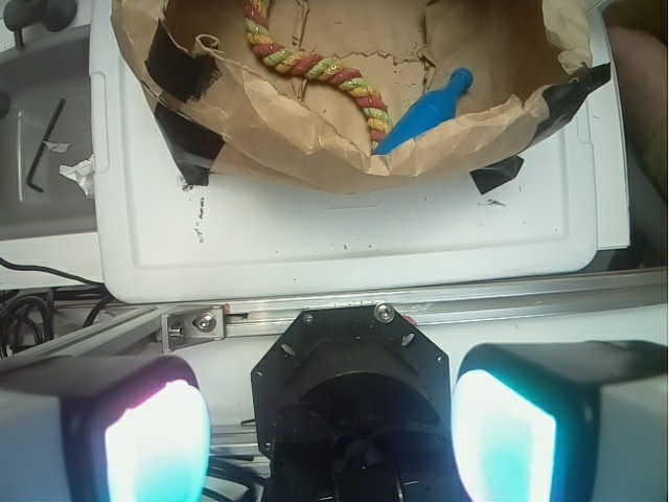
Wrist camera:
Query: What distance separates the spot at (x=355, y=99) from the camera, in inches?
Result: 10.1in
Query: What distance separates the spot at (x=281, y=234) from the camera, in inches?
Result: 10.7in
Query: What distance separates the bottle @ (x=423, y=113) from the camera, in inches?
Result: 9.4in
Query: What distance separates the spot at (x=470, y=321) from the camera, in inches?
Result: 10.7in
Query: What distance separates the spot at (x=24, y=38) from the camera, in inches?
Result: 12.8in
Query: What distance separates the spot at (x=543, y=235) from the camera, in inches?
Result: 10.5in
